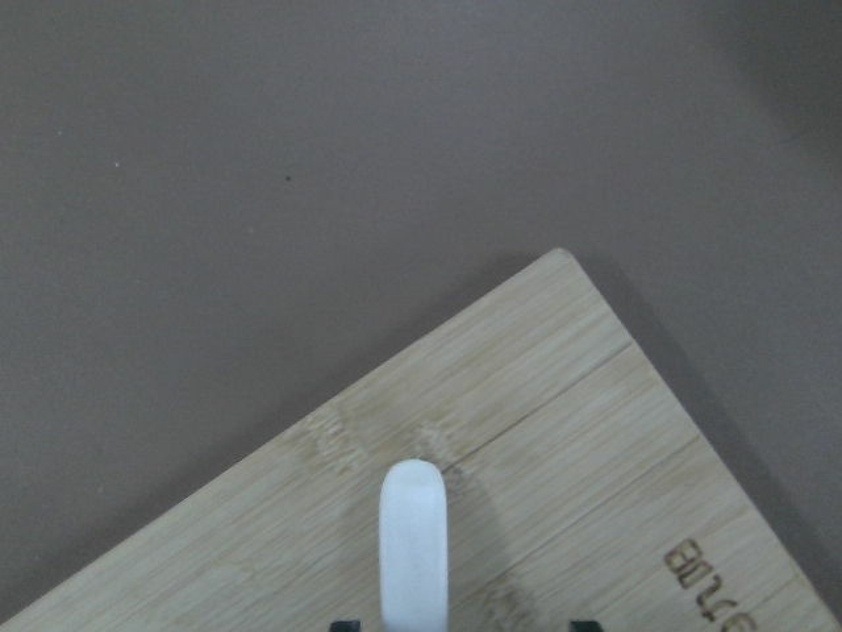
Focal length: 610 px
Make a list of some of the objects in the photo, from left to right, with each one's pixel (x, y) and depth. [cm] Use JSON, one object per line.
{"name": "white plastic handle", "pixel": [412, 518], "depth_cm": 14.6}
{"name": "wooden cutting board", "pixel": [579, 486], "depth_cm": 16.3}

